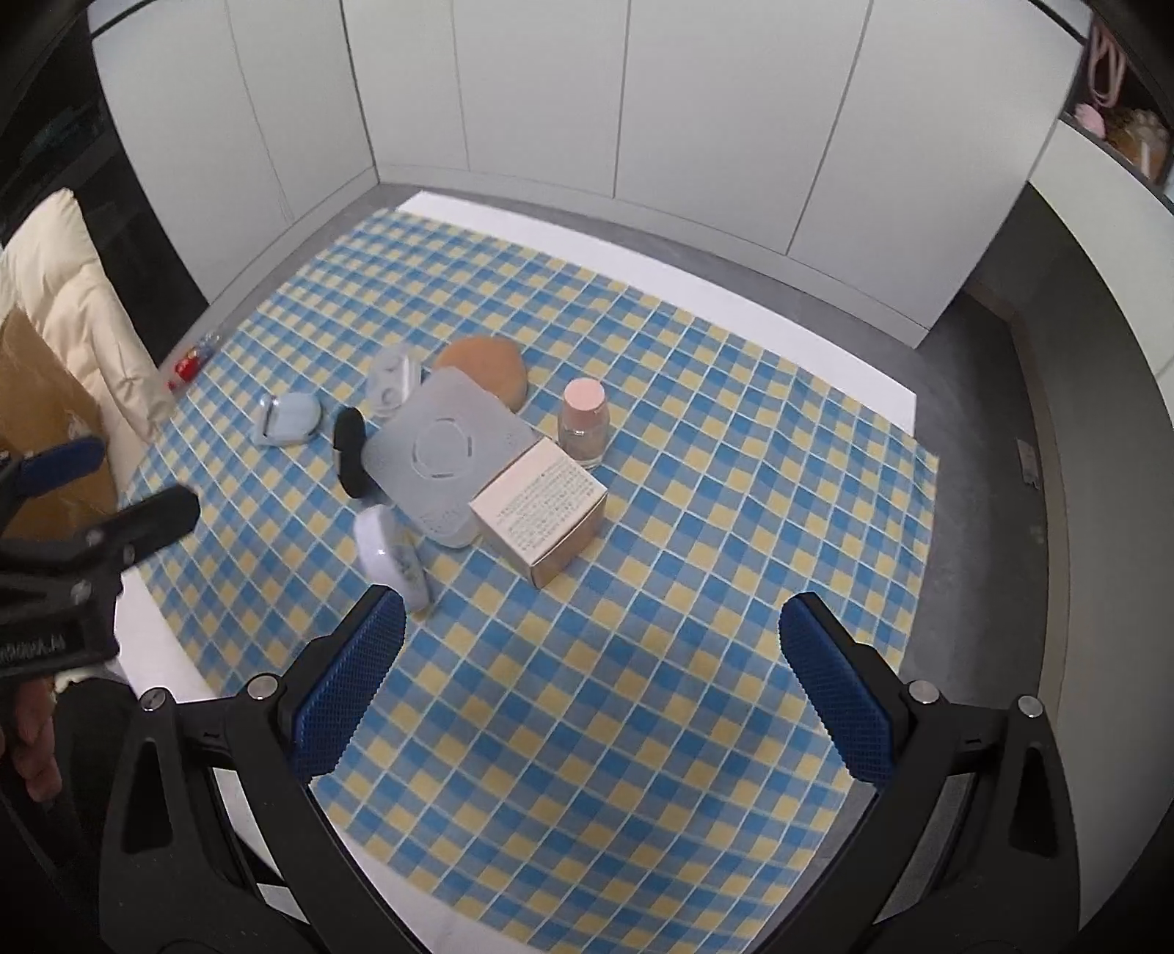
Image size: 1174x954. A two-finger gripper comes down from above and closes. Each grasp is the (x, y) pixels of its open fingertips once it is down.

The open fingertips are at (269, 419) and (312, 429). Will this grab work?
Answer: No

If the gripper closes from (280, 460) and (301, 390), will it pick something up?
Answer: Yes

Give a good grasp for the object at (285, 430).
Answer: [[250, 431], [336, 416]]

